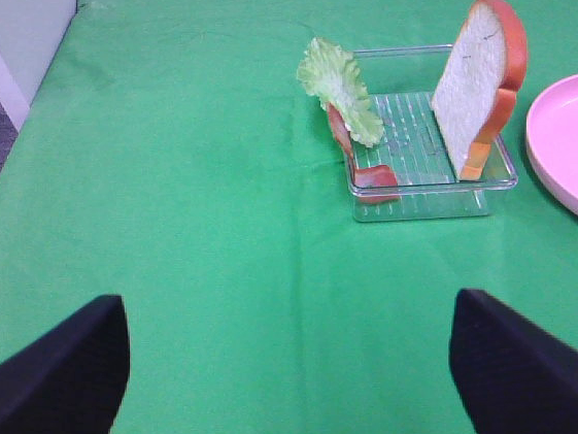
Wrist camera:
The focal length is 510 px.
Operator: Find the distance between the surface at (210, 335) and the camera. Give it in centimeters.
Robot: 38.3 centimeters.
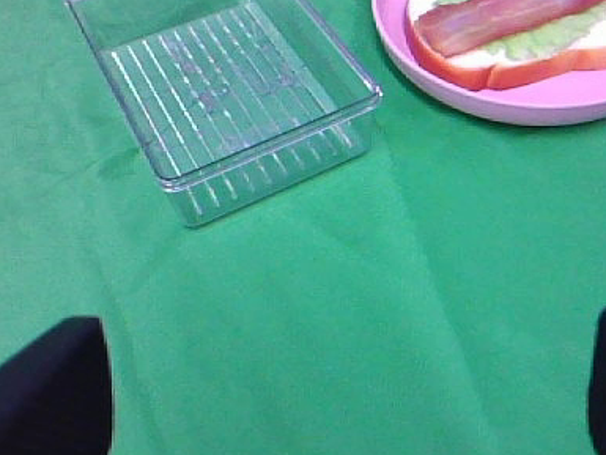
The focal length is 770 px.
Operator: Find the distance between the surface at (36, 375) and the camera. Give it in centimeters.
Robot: 10.0 centimeters.
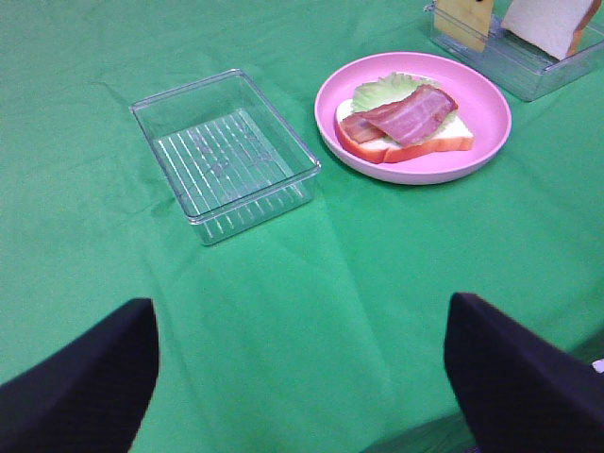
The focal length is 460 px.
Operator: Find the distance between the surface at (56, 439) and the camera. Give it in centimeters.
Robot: 7.3 centimeters.
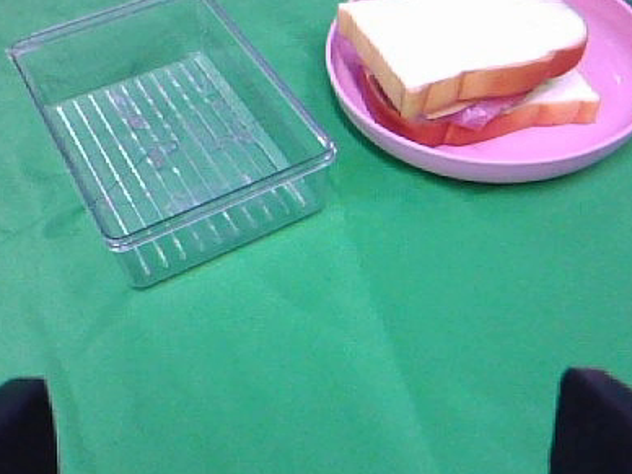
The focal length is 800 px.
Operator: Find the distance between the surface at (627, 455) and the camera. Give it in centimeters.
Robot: 9.9 centimeters.
